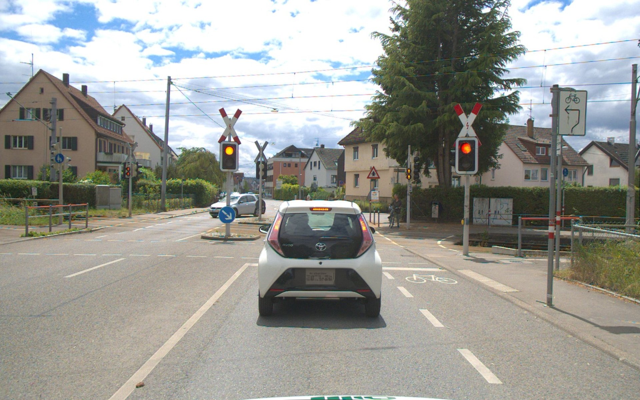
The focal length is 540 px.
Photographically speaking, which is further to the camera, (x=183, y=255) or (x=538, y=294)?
(x=183, y=255)

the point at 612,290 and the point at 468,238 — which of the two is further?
the point at 468,238

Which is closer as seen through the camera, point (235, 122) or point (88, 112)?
point (235, 122)

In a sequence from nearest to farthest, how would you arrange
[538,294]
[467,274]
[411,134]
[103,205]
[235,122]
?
[538,294] → [467,274] → [235,122] → [411,134] → [103,205]

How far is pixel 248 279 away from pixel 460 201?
2144 cm

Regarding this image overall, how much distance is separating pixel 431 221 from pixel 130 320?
2484 cm

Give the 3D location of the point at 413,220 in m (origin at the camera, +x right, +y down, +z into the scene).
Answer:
(5.00, 1.28, 30.32)

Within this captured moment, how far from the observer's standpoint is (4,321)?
21.3 ft

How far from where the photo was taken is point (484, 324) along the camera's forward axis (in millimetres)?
6750

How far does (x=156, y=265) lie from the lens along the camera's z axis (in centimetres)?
1167

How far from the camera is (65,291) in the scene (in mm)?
8609

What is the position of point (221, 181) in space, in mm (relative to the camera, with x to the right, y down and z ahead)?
(-14720, -2069, 76464)

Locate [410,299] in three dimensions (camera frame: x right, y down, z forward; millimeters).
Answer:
(1300, 1497, 8254)

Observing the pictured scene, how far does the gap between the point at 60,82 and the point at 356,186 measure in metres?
34.3

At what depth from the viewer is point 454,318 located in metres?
7.14

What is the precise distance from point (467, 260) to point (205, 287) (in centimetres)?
732

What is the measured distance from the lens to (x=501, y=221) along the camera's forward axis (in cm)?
2812

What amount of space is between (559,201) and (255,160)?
16.7 meters

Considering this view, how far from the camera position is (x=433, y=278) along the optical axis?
10580mm

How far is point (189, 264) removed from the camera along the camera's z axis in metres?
11.9

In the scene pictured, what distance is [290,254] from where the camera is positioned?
6734mm

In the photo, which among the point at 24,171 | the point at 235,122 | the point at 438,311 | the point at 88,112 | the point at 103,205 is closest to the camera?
the point at 438,311

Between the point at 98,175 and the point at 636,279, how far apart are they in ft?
154
